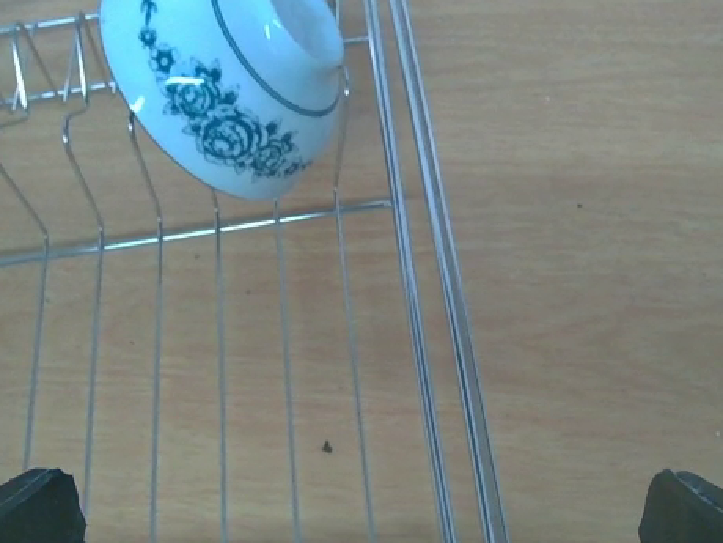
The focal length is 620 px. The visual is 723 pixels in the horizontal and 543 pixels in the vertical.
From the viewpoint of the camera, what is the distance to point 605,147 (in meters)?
0.330

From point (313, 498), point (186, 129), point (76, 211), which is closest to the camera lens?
point (186, 129)

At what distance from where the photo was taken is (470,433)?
0.894 ft

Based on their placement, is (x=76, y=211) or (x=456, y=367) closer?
(x=456, y=367)

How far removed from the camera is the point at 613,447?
26.5cm

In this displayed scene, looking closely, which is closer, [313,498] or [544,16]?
[313,498]

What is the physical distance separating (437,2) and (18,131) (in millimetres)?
275

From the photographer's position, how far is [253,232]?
1.094ft

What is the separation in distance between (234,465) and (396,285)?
0.115 m

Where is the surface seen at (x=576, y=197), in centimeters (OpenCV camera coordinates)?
(11.0, -3.8, 31.9)

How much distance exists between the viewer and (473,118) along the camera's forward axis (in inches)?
13.69

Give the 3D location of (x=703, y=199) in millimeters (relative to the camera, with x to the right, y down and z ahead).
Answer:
(172, -36, 311)

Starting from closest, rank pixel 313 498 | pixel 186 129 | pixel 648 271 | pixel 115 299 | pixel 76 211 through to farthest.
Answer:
pixel 186 129
pixel 313 498
pixel 648 271
pixel 115 299
pixel 76 211

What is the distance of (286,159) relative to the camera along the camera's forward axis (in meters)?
0.264

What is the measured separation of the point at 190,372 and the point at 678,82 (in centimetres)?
30.3

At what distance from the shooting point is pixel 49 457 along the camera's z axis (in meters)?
0.294

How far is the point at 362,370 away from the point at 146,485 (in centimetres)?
11.3

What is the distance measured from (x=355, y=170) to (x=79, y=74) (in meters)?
0.203

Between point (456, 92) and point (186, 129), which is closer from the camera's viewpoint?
point (186, 129)

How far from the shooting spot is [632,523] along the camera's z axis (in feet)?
0.826

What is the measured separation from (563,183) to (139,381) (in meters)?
0.239

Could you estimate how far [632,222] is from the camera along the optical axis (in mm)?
309

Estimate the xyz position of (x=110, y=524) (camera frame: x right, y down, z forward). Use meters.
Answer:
(-0.115, 0.116, 0.277)
